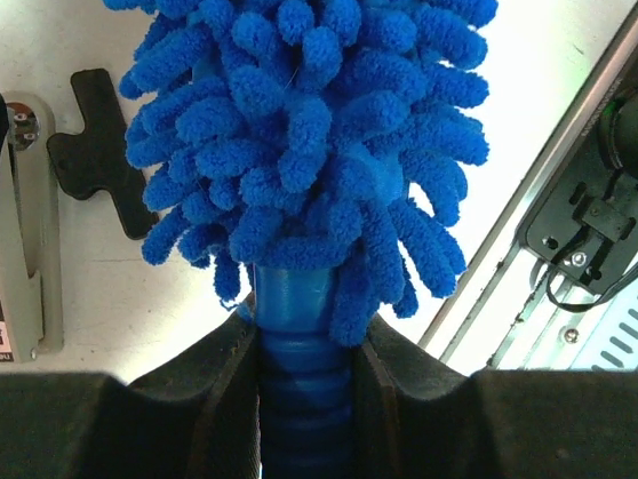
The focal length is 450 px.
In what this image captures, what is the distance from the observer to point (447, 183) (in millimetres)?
108

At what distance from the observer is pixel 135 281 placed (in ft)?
0.879

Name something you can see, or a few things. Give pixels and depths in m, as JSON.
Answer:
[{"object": "grey stapler", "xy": [2, 256], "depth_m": 0.221}, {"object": "duster", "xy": [301, 119], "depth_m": 0.091}]

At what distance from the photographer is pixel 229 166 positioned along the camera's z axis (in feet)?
0.318

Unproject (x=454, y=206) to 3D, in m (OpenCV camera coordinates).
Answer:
(0.033, -0.008, 0.110)

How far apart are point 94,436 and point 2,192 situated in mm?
237

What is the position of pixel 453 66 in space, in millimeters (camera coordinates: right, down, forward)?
(32, -41, 106)

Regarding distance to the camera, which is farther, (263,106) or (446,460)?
(263,106)

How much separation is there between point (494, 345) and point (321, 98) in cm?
24.4

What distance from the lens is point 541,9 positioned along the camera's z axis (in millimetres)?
282

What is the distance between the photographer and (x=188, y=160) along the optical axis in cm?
10.3

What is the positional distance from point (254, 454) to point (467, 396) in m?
0.074

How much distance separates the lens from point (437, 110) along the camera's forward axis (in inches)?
4.13

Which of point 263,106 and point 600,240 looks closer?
point 263,106

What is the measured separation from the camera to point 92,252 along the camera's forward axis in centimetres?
26.5

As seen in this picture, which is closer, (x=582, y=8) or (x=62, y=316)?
(x=62, y=316)

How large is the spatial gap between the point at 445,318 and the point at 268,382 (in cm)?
19.9

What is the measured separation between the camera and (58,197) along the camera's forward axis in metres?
0.262
